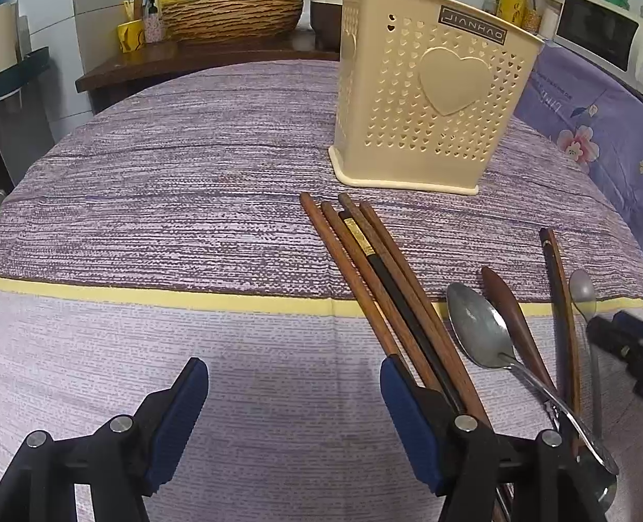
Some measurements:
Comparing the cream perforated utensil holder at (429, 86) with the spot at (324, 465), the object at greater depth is the cream perforated utensil holder at (429, 86).
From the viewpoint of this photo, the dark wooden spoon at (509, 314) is 16.1 cm away.
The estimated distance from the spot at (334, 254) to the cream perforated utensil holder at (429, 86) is 12.8 cm.
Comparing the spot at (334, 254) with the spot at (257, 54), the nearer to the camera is the spot at (334, 254).
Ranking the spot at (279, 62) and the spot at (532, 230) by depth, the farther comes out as the spot at (279, 62).
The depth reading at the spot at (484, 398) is 13.7 cm.
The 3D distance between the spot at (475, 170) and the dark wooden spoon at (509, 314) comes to 13.3 cm.
